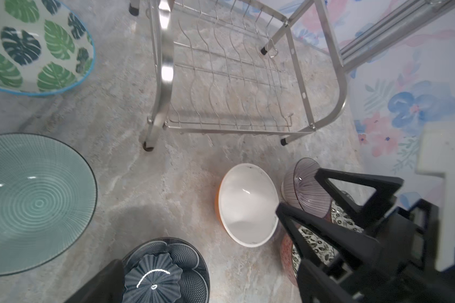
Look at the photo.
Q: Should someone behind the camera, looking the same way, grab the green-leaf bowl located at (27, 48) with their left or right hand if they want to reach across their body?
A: right
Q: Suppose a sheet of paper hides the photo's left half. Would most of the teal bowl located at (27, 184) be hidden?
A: yes
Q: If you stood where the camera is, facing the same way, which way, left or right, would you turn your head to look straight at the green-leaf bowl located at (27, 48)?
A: left
